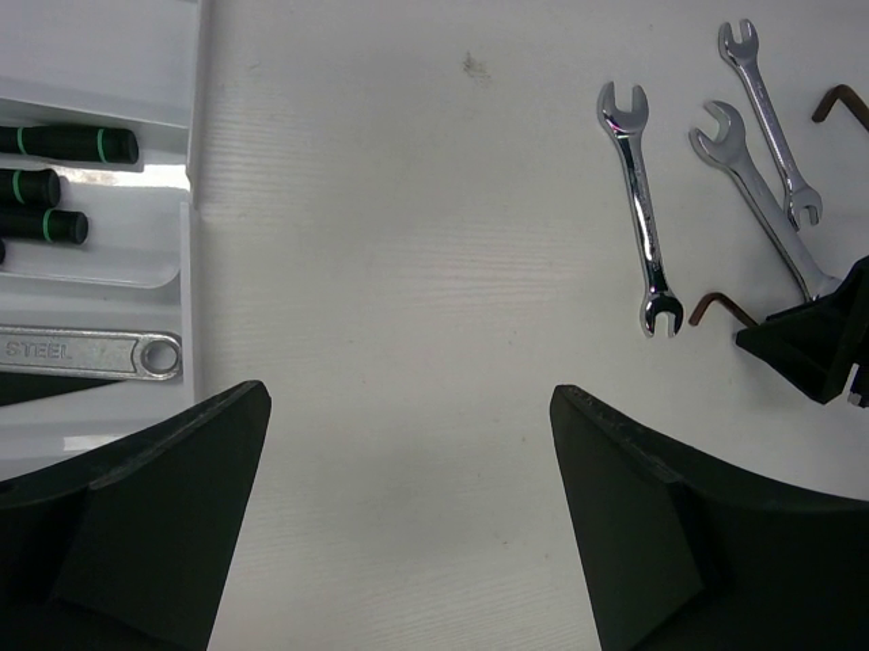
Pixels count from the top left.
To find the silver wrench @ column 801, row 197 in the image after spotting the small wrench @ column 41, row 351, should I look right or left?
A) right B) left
A)
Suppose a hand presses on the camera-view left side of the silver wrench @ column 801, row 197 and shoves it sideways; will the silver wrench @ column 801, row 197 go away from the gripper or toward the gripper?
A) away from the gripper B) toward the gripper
A)
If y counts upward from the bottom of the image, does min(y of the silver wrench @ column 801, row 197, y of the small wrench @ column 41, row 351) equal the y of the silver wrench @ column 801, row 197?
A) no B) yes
A)
